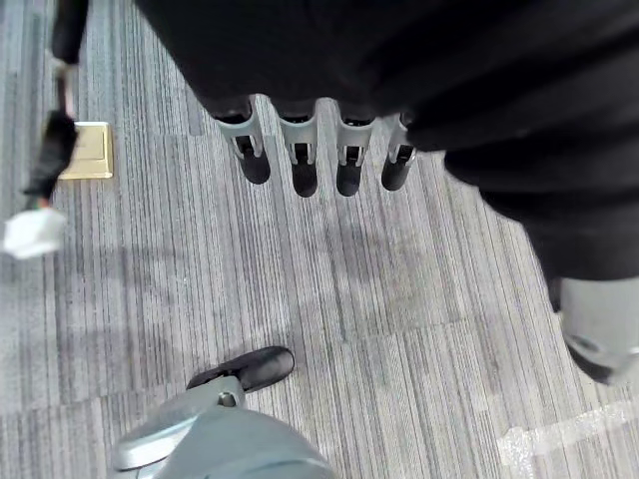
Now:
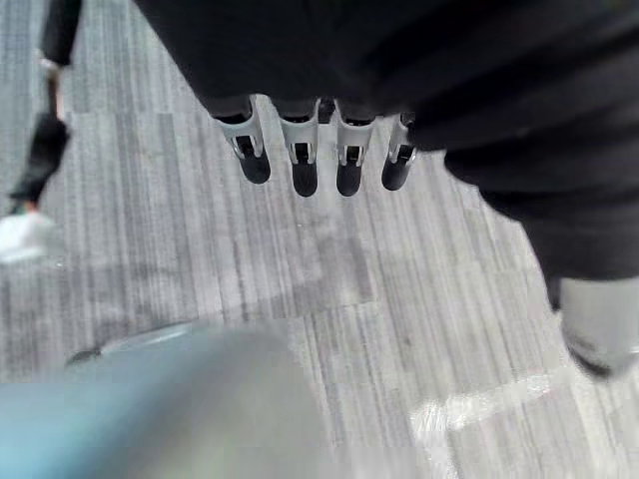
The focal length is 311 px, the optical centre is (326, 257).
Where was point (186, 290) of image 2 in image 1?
[289, 305]
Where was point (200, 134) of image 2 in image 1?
hidden
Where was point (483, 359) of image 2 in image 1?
[569, 384]
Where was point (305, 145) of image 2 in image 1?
on the gripper
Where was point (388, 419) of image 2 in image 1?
[477, 441]
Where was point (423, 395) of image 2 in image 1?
[511, 419]
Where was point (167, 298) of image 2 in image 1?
[273, 312]
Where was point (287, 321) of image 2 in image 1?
[380, 339]
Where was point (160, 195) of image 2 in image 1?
[265, 213]
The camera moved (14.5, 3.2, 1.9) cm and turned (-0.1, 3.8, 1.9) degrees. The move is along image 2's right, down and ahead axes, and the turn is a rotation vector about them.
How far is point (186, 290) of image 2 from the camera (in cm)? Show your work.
Same point in image 1: (289, 305)
Lens distortion: small
Corrected for the turn = (289, 305) rotated by (0.1, -3.8, -1.9) degrees = (270, 306)
Disparity in x = 270 - 186 = 84 px
Pixels from centre = 270 - 326 = -56 px
Depth = (focal length * move right - pixels from centre * move ahead) / disparity = (311 * 14.5 - (-56) * 1.9) / 84 = (4509.5 - (-106.4)) / 84 = 4615.9 / 84 = 55.0 cm
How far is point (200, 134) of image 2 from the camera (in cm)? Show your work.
Same point in image 1: hidden, so can't triangulate
Depth by eye: about 61.6 cm
